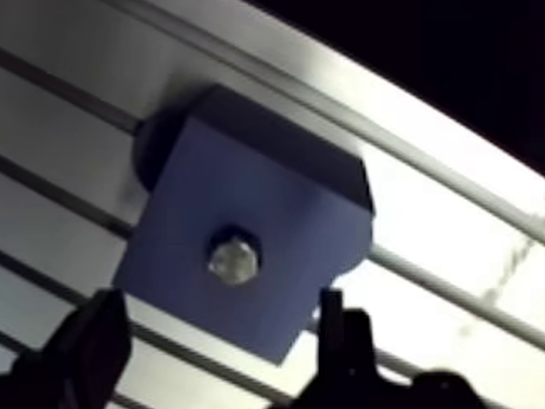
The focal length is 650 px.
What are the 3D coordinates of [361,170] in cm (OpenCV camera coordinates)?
(3.7, -1.5, 27.1)

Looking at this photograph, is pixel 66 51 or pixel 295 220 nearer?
pixel 295 220

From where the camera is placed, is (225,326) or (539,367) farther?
(539,367)

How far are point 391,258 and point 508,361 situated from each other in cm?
8.9

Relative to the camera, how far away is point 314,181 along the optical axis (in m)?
0.23

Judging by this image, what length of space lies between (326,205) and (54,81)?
154 millimetres

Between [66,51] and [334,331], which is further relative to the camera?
[66,51]

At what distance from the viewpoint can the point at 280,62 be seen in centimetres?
27.8

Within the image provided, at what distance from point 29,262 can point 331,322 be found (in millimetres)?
224

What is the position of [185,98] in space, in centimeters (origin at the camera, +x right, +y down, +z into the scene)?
(-4.0, -4.8, 28.8)

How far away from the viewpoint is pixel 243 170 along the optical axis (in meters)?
0.22

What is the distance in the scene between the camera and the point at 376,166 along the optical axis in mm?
291

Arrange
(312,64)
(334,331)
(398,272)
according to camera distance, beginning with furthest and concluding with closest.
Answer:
(398,272) → (312,64) → (334,331)

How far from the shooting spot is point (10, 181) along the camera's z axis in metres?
0.31

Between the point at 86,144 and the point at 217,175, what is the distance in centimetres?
10.3

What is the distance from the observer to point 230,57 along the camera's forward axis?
0.28m

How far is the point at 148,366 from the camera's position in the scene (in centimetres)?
33.9

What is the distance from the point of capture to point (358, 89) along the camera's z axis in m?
0.28

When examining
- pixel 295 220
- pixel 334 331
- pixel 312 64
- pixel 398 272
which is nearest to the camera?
pixel 334 331

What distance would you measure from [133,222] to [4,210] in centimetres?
7.2

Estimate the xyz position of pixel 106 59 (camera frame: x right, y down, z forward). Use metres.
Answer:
(-0.077, -0.067, 0.284)

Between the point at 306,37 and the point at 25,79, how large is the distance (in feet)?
0.44

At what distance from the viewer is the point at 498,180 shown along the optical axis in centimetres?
28.8
